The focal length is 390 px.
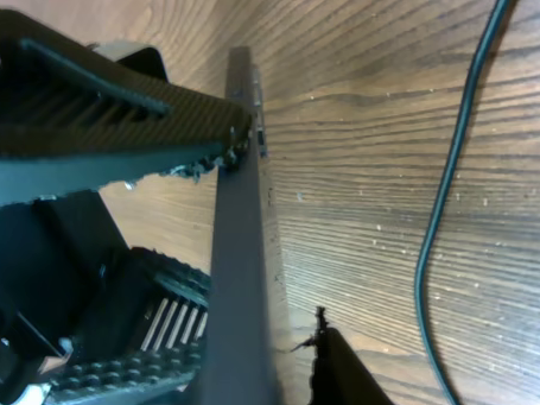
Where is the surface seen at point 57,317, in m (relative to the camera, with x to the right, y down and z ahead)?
(-0.076, 0.042, 0.143)

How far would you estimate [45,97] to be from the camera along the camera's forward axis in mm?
95

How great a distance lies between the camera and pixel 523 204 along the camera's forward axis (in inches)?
6.06

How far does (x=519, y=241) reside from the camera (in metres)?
0.159

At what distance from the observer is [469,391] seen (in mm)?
199

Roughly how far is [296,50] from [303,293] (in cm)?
17.6

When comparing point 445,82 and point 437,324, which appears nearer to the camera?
point 445,82

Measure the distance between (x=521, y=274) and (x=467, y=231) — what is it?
0.096 feet

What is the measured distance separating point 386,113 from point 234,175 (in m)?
0.140

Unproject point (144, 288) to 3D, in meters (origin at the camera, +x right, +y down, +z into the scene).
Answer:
(-0.049, 0.034, 0.155)

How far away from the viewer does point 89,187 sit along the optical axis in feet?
0.245

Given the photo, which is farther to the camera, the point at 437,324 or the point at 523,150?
the point at 437,324

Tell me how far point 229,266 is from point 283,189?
22.1 centimetres

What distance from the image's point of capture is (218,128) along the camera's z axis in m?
0.078

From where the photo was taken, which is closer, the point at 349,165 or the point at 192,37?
the point at 349,165

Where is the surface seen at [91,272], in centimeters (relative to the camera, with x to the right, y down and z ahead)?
(-6.7, 2.6, 14.9)

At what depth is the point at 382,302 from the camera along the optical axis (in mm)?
233

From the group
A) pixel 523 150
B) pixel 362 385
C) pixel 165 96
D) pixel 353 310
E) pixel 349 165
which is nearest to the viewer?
pixel 362 385

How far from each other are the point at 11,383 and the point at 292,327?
0.734 ft

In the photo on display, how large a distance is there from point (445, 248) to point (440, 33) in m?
0.101

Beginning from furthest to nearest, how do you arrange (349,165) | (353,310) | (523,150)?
(353,310)
(349,165)
(523,150)

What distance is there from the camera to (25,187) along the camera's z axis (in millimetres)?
72

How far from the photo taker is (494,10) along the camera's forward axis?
0.471ft
